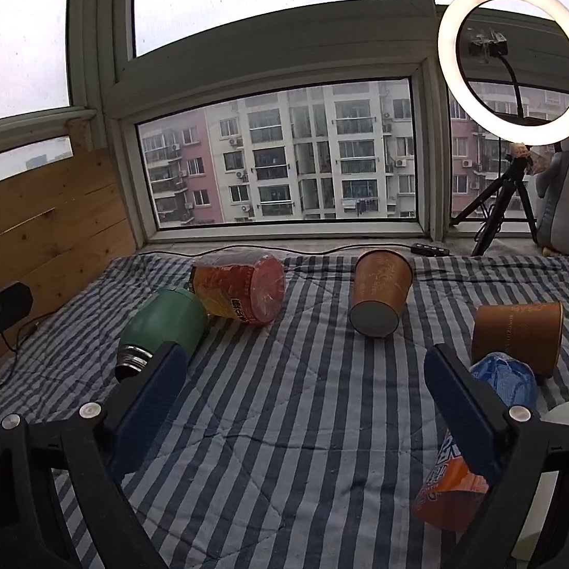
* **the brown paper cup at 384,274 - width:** 0.06m
